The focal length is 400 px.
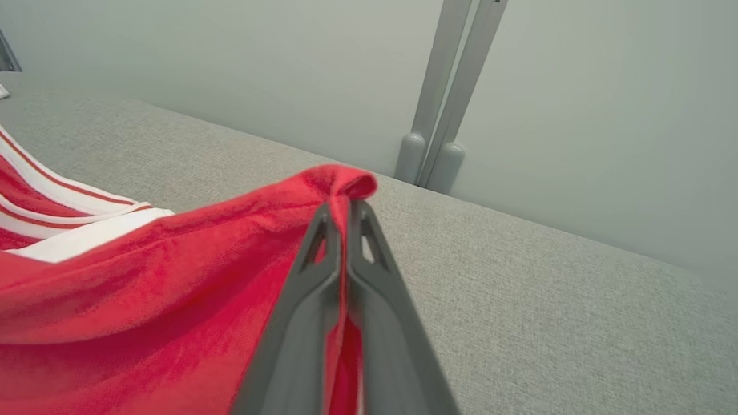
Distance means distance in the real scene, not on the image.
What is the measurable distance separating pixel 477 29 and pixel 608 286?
0.357 metres

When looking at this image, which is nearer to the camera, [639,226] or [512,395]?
[512,395]

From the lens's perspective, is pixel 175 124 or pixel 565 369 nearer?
pixel 565 369

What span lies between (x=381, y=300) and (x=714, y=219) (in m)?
0.758

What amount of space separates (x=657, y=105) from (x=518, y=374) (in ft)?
1.467

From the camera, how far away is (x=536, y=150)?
0.639m

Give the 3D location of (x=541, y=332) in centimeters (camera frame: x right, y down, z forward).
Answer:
(13.0, 9.5, 32.0)

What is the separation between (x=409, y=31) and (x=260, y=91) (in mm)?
297

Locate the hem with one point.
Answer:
[342,183]

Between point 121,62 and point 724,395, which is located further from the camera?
point 121,62

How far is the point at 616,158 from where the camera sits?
61.0 centimetres

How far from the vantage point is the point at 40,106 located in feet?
1.345

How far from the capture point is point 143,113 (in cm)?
44.3

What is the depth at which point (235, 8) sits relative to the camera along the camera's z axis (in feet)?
1.964

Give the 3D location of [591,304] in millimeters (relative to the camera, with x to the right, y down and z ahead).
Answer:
(183, 79, 351)

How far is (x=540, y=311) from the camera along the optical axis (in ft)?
1.095

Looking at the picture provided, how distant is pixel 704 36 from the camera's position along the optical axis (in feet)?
1.554

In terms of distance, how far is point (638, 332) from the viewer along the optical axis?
0.338 metres
